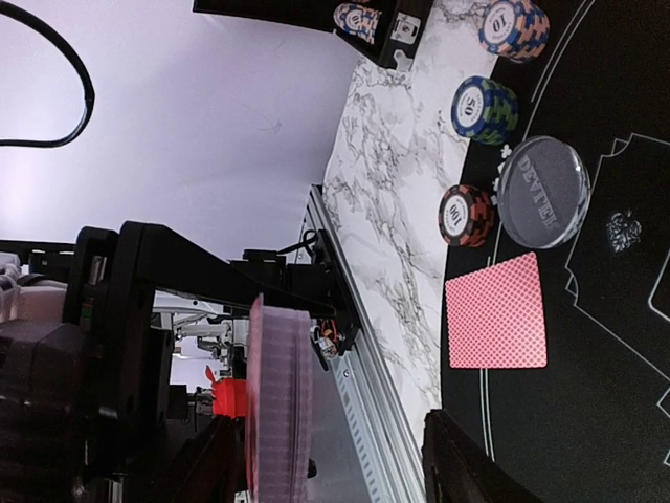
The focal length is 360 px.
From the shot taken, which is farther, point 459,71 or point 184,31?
point 184,31

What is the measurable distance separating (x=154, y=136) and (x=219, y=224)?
0.210m

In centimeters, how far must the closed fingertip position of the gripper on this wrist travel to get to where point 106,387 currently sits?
7.5

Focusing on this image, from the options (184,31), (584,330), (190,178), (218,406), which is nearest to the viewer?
(584,330)

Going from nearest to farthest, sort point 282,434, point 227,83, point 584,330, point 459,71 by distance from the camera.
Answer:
point 282,434 → point 584,330 → point 459,71 → point 227,83

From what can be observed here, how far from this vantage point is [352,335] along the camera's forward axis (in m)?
0.418

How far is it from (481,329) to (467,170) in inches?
4.28

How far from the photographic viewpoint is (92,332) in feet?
0.334

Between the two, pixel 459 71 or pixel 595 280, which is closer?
pixel 595 280

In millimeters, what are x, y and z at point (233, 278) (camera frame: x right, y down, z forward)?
(-33, 10, 127)

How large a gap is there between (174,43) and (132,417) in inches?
20.60

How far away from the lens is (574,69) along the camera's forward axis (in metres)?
0.143

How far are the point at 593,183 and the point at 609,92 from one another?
1.82 inches

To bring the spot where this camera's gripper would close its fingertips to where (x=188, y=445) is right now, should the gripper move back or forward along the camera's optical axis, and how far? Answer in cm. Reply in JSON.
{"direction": "back", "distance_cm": 2.0}

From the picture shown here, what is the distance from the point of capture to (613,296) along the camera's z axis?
126mm

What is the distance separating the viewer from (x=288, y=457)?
0.295 ft

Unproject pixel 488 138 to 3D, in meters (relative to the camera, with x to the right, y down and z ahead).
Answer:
(0.098, -0.067, 0.198)

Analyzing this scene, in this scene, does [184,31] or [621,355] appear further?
[184,31]

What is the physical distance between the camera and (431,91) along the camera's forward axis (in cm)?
28.3

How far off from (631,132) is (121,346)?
0.221 meters

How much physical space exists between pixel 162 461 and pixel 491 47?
0.263 metres

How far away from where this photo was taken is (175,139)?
54.7 cm

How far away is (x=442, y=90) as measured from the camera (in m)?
0.269

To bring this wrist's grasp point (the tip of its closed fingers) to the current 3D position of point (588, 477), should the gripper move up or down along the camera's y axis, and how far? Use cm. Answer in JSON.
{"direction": "down", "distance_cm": 5.8}

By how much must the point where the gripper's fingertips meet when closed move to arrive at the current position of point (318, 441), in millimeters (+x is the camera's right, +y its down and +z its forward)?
(-13, 259, 434)

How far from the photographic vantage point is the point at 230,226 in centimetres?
67.7

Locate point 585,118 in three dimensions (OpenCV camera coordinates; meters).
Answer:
(0.130, -0.065, 0.141)
